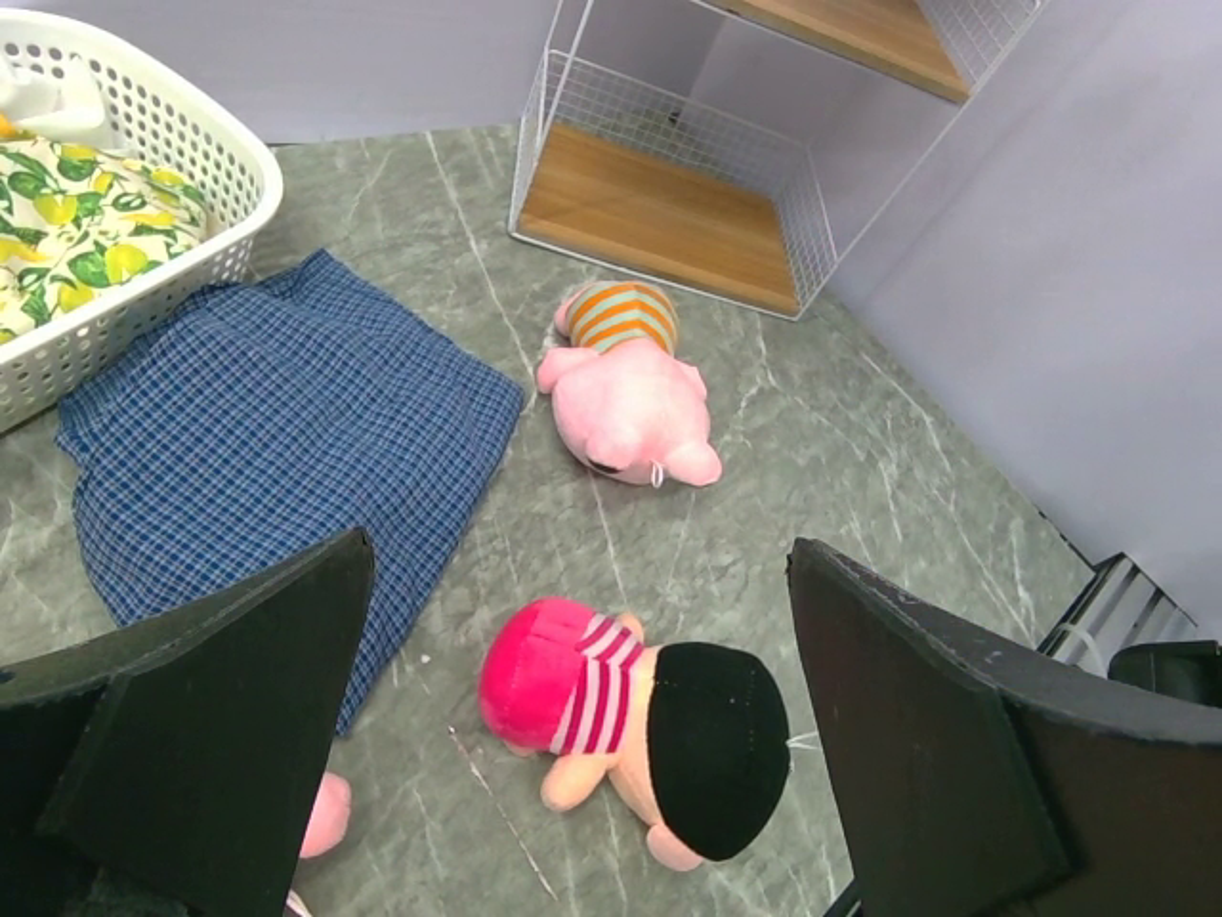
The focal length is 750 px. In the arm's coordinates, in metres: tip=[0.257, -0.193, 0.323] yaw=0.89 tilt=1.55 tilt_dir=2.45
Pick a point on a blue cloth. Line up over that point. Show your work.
Blue cloth: pixel (294, 411)
Where the gripper would land: (382, 847)
Error right in the image ≈ -0.100 m
Error up in the image ≈ 0.216 m
Image right, in the arm's axes = (cos(yaw), sin(yaw)) = (cos(0.89), sin(0.89)) = (0.629, 0.777)
Image up, in the arm's axes = (-sin(yaw), cos(yaw)) = (-0.777, 0.629)
Move = error right × image right + error up × image up = -0.100 × (0.629, 0.777) + 0.216 × (-0.777, 0.629) = (-0.231, 0.058) m
Target = tip + move = (0.257, -0.193) + (-0.231, 0.058) = (0.026, -0.135) m
Length of the move = √((-0.231)² + 0.058²) = 0.238 m
Lined up already (within 0.02 m)? 0.238 ≥ 0.02, so no
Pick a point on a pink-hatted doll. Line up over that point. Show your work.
Pink-hatted doll: pixel (680, 721)
Where the gripper would land: (382, 847)
Error right in the image ≈ 0.130 m
Error up in the image ≈ 0.057 m
Image right, in the arm's axes = (cos(yaw), sin(yaw)) = (cos(0.89), sin(0.89)) = (0.629, 0.777)
Image up, in the arm's axes = (-sin(yaw), cos(yaw)) = (-0.777, 0.629)
Move = error right × image right + error up × image up = 0.130 × (0.629, 0.777) + 0.057 × (-0.777, 0.629) = (0.037, 0.137) m
Target = tip + move = (0.257, -0.193) + (0.037, 0.137) = (0.294, -0.056) m
Length of the move = √(0.037² + 0.137²) = 0.142 m
Lined up already (within 0.02 m)? 0.142 ≥ 0.02, so no
